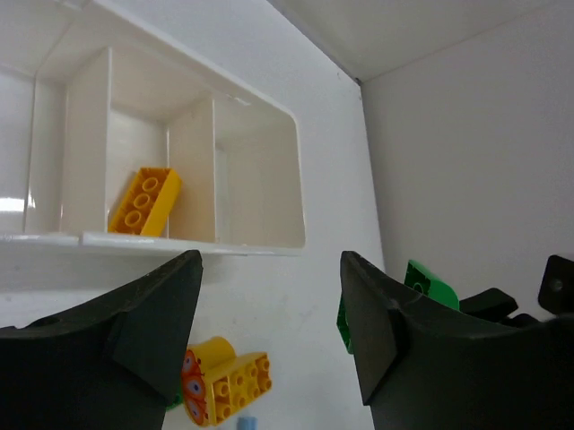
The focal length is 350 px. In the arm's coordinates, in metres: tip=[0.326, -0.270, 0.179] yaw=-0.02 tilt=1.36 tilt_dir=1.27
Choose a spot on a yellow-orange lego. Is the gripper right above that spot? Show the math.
Yellow-orange lego: at (142, 214)
Where the gripper would land: (85, 292)
Gap right in the picture ≈ 0.016 m
Gap up in the picture ≈ 0.056 m
Picture right, in the arm's axes = (cos(yaw), sin(yaw)) = (cos(-0.02), sin(-0.02)) = (1.000, -0.020)
Picture up, in the arm's axes = (-sin(yaw), cos(yaw)) = (0.020, 1.000)
Move = gap right × picture right + gap up × picture up = 0.016 × (1.000, -0.020) + 0.056 × (0.020, 1.000) = (0.017, 0.056) m
Goal = tip + move = (0.326, -0.270) + (0.017, 0.056) = (0.343, -0.214) m
Distance to move = √(0.017² + 0.056²) = 0.059 m
Lined up (within 0.02 m)? 0.059 ≥ 0.02, so no
